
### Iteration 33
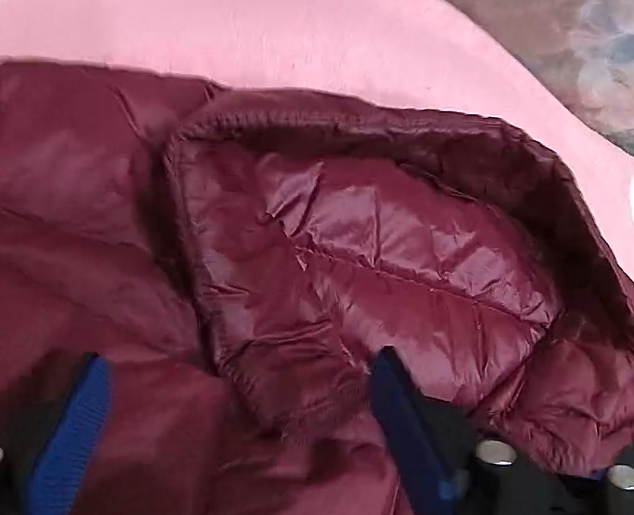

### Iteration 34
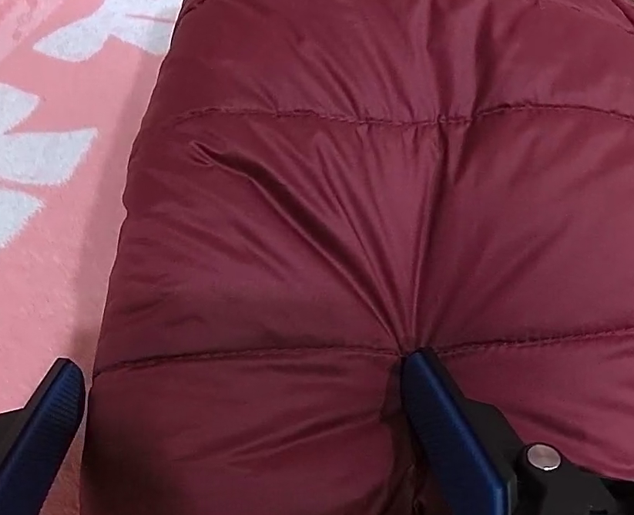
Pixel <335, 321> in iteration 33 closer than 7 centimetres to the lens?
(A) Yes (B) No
B

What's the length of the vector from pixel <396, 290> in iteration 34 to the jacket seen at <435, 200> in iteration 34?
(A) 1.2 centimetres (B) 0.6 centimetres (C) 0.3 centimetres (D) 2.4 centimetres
D

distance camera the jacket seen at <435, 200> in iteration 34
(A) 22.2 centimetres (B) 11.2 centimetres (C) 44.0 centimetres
B

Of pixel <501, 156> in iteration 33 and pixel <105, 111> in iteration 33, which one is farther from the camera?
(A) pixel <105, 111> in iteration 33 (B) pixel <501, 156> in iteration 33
B

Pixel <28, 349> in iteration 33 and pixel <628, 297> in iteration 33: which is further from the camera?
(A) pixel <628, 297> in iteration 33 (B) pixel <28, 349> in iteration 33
A

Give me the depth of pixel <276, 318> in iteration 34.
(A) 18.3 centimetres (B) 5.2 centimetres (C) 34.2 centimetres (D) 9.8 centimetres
D

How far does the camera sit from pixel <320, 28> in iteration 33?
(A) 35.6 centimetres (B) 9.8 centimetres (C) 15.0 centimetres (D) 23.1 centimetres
D

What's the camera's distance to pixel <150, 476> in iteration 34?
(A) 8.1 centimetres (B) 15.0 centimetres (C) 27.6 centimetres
A

